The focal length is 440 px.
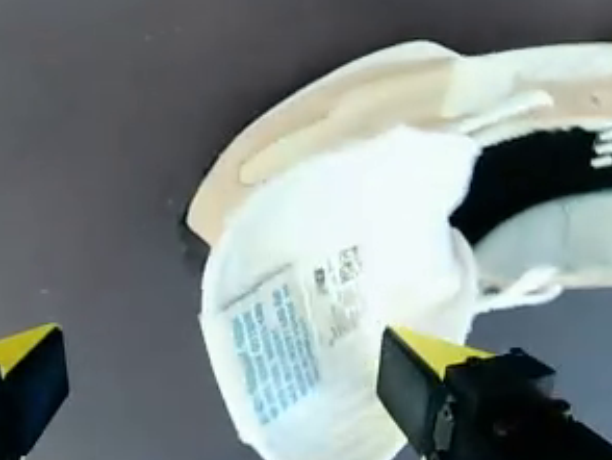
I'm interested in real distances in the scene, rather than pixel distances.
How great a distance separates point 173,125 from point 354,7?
0.362ft

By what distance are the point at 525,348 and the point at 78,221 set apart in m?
0.297

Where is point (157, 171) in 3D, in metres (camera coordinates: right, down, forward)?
(-0.077, -0.030, 0.219)

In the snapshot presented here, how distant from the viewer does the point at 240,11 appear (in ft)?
0.638

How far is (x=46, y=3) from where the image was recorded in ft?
0.606

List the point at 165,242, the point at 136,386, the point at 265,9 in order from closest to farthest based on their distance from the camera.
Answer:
the point at 265,9 → the point at 165,242 → the point at 136,386

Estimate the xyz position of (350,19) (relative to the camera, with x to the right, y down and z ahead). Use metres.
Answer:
(0.025, -0.101, 0.199)

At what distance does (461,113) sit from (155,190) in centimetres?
15.6

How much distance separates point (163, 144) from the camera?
0.215 meters

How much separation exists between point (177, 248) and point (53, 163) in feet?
0.284

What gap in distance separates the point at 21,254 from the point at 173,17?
17.2 centimetres

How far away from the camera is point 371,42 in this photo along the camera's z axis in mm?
203

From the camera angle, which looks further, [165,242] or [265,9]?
[165,242]

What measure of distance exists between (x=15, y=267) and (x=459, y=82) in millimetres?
268

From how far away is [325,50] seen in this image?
0.203 metres

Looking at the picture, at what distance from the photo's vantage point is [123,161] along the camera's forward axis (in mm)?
217

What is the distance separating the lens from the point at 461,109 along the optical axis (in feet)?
0.517

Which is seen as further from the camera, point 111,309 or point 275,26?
point 111,309

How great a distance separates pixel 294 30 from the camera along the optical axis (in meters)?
0.199

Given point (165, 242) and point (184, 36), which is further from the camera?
point (165, 242)

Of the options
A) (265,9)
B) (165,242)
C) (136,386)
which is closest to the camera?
(265,9)

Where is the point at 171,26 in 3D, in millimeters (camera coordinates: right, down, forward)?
(-65, -101, 195)

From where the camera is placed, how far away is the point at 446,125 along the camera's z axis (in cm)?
15.0
